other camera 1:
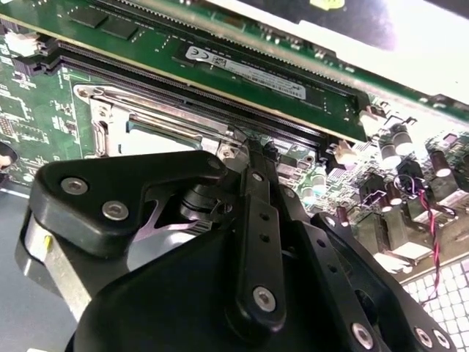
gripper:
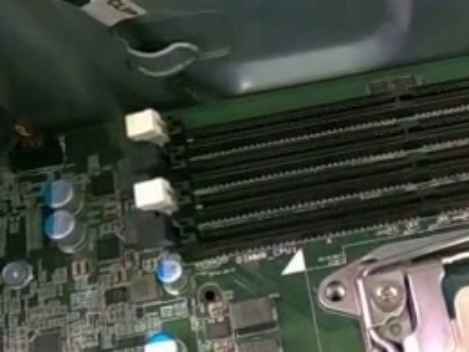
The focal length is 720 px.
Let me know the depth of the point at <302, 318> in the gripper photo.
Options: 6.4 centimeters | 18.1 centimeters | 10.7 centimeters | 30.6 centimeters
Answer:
18.1 centimeters
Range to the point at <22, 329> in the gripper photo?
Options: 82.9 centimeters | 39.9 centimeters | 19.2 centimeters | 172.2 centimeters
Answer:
19.2 centimeters
